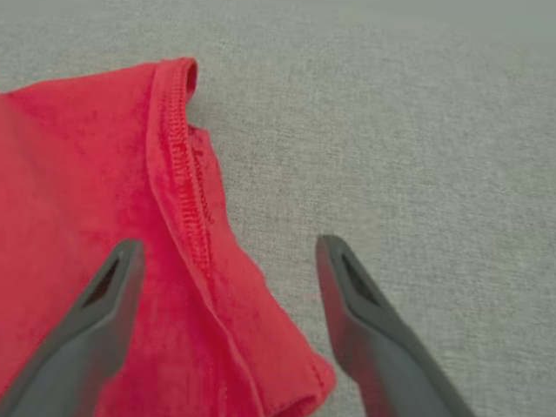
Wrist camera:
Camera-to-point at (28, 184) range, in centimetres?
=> 12.9
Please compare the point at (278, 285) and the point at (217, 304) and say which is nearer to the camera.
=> point at (217, 304)
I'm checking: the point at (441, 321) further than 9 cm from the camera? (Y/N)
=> Y
